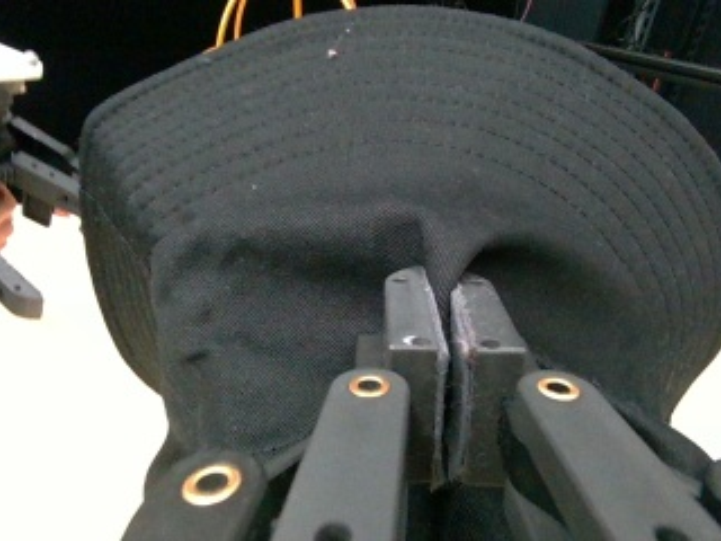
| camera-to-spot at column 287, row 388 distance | 94 millimetres |
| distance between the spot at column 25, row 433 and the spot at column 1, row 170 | 161 millimetres |
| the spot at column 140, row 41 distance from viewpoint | 1116 millimetres |
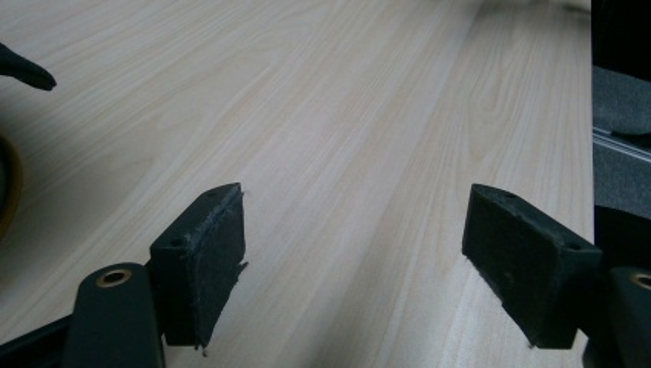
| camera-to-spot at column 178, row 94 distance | 224 millimetres |
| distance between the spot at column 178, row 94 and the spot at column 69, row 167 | 79 millimetres |
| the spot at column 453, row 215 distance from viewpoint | 180 millimetres |
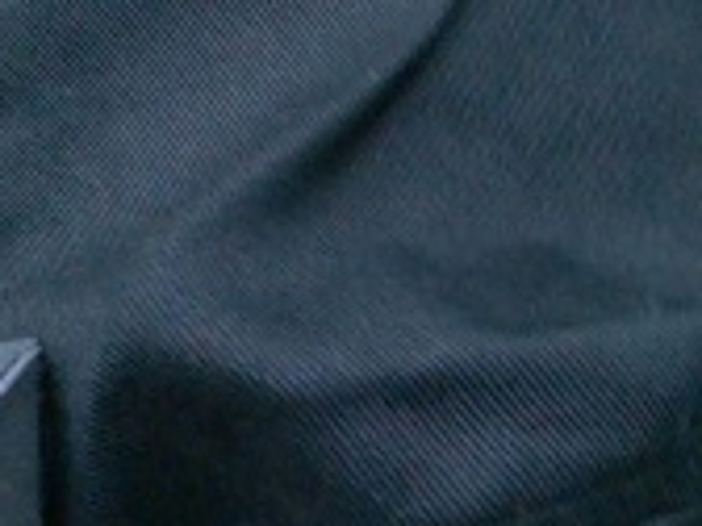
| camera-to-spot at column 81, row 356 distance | 92 millimetres |
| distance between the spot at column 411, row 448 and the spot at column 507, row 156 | 35 millimetres |
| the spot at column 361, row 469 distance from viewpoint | 97 millimetres |
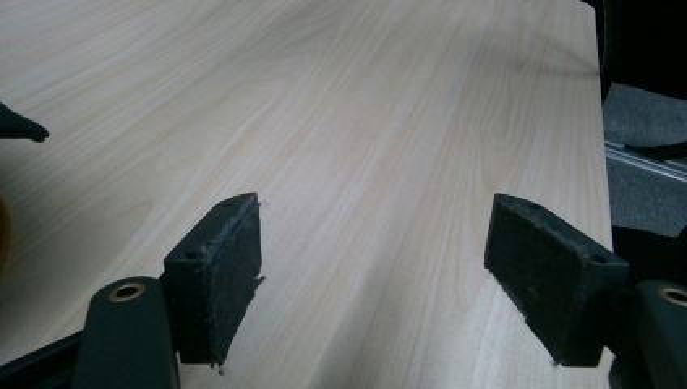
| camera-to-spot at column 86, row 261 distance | 165 millimetres |
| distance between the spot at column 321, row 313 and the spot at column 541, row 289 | 99 millimetres |
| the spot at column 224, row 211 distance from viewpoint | 87 millimetres |
